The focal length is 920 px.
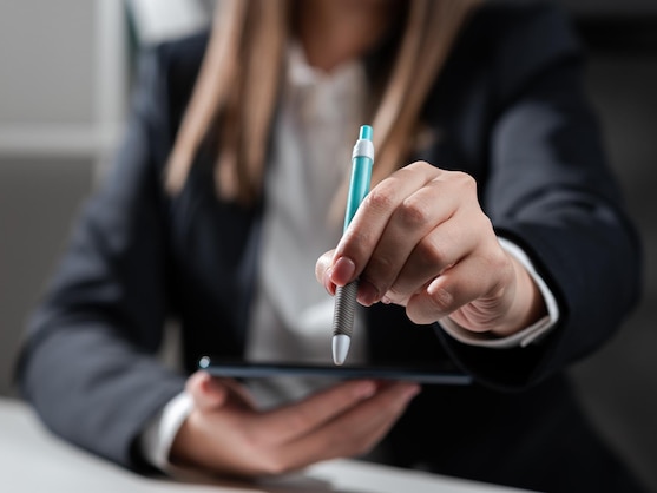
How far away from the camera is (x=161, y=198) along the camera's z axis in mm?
881

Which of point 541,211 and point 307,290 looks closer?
point 541,211

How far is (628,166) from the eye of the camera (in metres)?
0.96

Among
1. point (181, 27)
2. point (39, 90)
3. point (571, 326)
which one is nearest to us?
point (571, 326)

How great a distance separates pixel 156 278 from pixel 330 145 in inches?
8.1

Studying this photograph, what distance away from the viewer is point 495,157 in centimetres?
74

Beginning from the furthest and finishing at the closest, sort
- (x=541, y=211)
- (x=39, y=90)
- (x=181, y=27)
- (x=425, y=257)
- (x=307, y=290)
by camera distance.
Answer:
(x=39, y=90) → (x=181, y=27) → (x=307, y=290) → (x=541, y=211) → (x=425, y=257)

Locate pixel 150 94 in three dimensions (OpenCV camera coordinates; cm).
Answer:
(-18, -15, 93)

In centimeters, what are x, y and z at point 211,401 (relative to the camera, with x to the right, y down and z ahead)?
(-7, 9, 56)

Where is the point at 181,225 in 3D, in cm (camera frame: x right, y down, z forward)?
(-14, -2, 86)

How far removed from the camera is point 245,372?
0.49 m

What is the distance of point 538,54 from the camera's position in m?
0.78

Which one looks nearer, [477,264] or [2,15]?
[477,264]

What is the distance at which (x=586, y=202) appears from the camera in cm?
61

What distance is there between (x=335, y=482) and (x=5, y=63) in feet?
3.62

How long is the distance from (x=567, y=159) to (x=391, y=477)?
0.85ft

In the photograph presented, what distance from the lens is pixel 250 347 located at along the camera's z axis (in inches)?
32.5

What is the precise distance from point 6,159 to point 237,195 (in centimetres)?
74

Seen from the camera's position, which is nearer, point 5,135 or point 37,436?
point 37,436

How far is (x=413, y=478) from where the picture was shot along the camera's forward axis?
0.58 meters

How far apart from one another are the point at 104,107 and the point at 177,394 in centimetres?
76

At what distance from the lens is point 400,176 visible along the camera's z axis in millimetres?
369

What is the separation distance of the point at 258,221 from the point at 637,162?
41 cm
